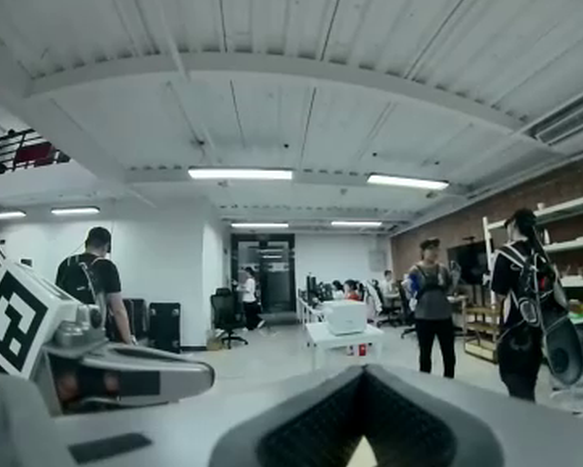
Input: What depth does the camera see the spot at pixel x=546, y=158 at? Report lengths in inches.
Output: 79.6
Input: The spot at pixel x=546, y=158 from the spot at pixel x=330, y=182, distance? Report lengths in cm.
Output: 314.9
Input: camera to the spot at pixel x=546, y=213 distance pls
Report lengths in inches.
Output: 65.7
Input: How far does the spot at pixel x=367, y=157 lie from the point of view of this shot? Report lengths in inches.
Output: 118.7
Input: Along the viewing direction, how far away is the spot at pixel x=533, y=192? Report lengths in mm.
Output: 2244
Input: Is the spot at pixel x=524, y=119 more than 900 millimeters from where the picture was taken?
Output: yep
